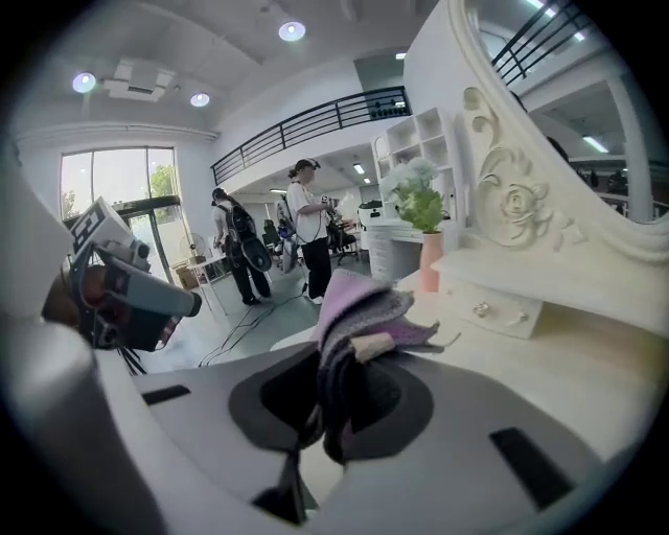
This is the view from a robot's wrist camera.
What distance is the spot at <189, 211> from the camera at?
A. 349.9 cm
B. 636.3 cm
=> A
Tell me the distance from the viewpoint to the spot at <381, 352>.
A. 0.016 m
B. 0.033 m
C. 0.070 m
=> C
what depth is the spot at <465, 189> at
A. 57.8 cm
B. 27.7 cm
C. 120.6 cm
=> C
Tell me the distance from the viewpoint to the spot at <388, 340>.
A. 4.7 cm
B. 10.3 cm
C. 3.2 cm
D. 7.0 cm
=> D
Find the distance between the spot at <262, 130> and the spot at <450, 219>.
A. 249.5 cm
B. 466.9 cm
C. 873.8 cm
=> B
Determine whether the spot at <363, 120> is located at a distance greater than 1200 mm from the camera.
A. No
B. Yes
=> B
